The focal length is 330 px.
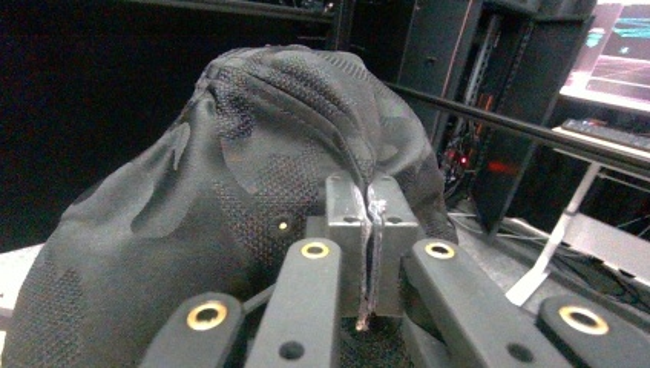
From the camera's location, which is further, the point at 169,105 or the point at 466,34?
the point at 466,34

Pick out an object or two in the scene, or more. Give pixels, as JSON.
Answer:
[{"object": "fabric", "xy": [253, 154]}]

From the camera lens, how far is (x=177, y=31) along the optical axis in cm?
98.3

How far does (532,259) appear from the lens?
173.5cm

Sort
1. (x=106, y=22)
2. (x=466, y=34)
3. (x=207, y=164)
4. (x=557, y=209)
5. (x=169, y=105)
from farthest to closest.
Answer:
(x=557, y=209), (x=466, y=34), (x=169, y=105), (x=106, y=22), (x=207, y=164)

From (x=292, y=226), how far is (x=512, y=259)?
192.2cm

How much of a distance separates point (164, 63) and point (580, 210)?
5.517 feet

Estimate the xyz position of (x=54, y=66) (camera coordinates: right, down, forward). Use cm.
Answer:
(-67.9, -29.4, 83.2)

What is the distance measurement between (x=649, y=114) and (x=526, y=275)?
0.799 m

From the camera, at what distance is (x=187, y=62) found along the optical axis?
1.048 m

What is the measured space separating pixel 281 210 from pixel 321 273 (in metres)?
0.041

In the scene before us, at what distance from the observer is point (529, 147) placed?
4.609 ft

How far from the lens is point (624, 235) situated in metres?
1.294

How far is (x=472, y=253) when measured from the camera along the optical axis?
5.609 feet

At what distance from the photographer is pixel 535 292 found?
1.521 metres

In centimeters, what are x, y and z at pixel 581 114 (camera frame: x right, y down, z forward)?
(106.0, -28.6, 136.2)

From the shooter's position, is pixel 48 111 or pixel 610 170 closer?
pixel 48 111

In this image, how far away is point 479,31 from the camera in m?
1.720
